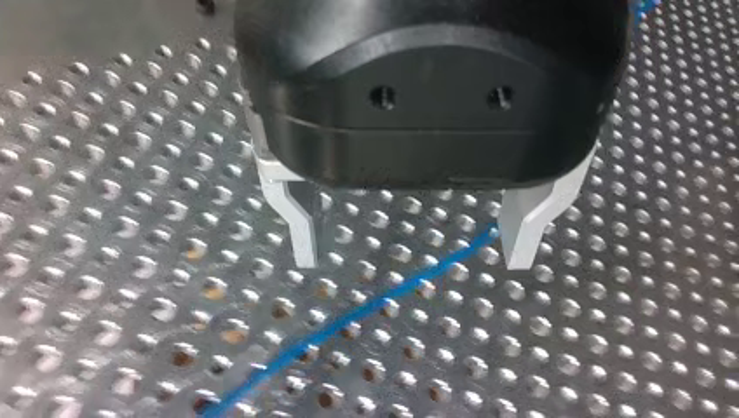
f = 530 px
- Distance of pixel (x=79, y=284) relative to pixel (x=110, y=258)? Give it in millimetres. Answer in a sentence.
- I'd say 15 millimetres.
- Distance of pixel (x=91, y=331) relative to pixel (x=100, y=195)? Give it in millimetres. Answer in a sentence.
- I'd say 59 millimetres.
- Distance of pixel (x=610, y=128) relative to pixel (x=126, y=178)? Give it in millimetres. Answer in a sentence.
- I'd say 271 millimetres.
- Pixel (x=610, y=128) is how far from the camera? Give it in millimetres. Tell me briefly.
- Close to 324 millimetres.
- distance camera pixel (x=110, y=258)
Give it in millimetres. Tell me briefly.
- Roughly 208 millimetres from the viewpoint.
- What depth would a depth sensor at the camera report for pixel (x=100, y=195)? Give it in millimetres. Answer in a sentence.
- Pixel (x=100, y=195) sits about 220 millimetres away.
